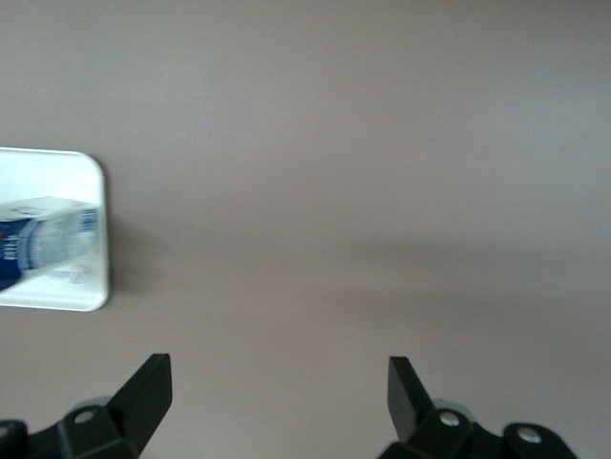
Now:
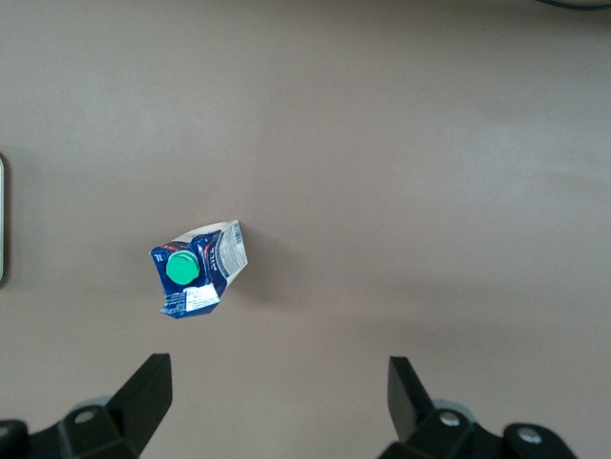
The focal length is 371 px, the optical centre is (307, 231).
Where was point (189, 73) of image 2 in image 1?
[308, 54]
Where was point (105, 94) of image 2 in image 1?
[211, 85]
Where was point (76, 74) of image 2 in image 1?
[178, 63]
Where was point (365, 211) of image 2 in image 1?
[514, 210]
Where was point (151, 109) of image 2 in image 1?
[264, 100]
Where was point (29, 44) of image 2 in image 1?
[125, 33]
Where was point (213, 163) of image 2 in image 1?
[336, 161]
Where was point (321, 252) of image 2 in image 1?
[460, 259]
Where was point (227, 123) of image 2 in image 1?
[353, 113]
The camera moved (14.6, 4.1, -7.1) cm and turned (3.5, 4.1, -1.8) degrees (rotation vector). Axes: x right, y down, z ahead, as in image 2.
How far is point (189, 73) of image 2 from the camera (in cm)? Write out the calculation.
Match in image 1: (308, 54)
Lens distortion: small
Corrected for the turn = (308, 54) rotated by (-3.5, -4.1, 1.8) degrees = (287, 80)
Parallax in x = 287 - 189 = 98 px
Pixels from centre = 287 - 307 = -20 px
Depth = (focal length × move right - pixels from centre × move ahead) / parallax = (371 × 14.6 - (-20) × (-7.1)) / 98 = (5416.6 - 142) / 98 = 5274.6 / 98 = 53.8 cm
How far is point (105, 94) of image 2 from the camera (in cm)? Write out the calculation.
Match in image 1: (211, 85)
Lens distortion: small
Corrected for the turn = (211, 85) rotated by (-3.5, -4.1, 1.8) degrees = (189, 105)
Parallax in x = 189 - 105 = 84 px
Pixels from centre = 189 - 307 = -118 px
Depth = (focal length × move right - pixels from centre × move ahead) / parallax = (371 × 14.6 - (-118) × (-7.1)) / 84 = (5416.6 - 837.8) / 84 = 4578.8 / 84 = 54.5 cm
